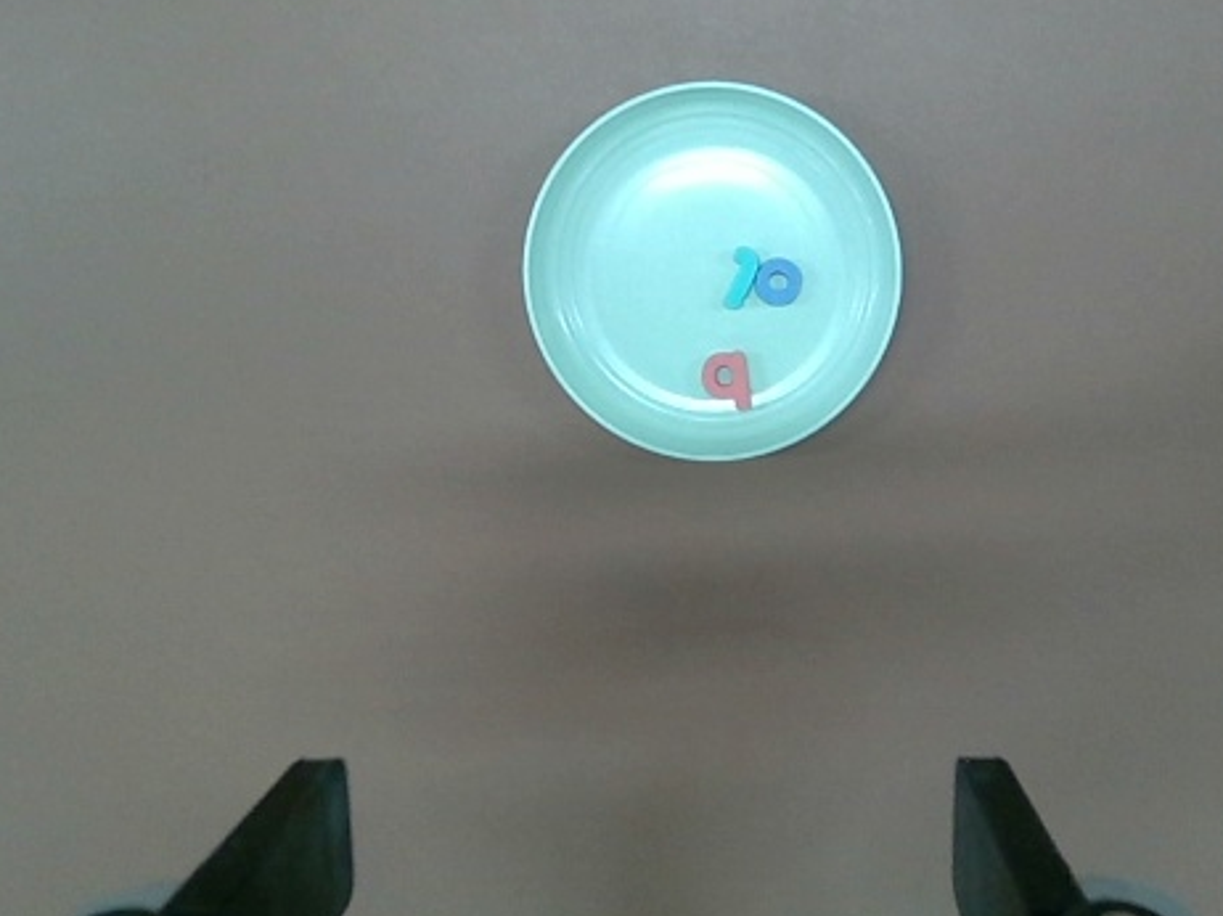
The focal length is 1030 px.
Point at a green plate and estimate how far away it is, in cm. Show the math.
Position in the image: (716, 242)
Edges: (525, 271), (901, 271)
Size in the image = 901 - 525 = 376 px
Physical size ≈ 19.7 cm
Depth = focal length × physical size / size in the image = 1030 × 19.7 / 376 = 54.0 cm
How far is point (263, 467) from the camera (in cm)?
58.8
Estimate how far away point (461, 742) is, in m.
0.615
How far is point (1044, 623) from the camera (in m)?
0.592
